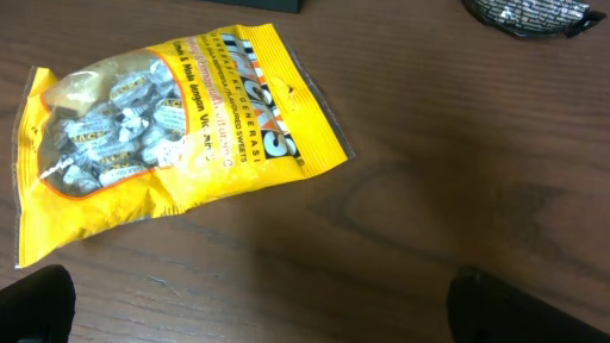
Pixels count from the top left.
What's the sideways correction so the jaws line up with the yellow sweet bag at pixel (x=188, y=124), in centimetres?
left by 3.5 centimetres

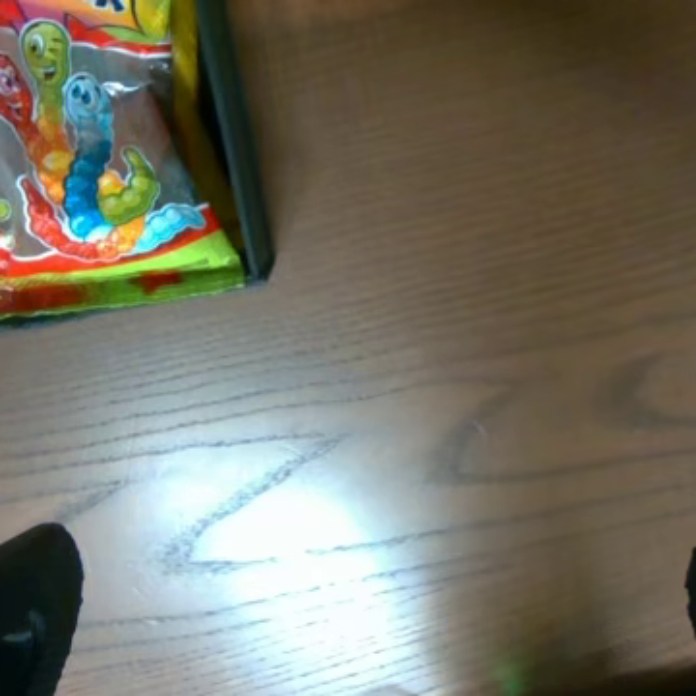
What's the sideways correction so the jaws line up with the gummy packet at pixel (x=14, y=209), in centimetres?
left by 11.2 centimetres

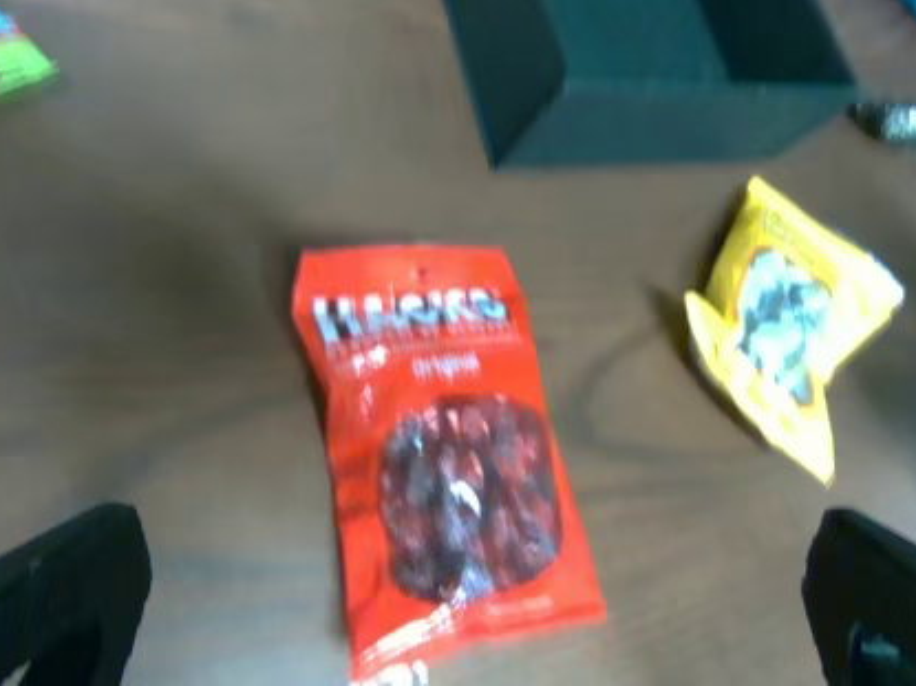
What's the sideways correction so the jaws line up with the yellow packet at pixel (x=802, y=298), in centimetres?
right by 17.4 centimetres

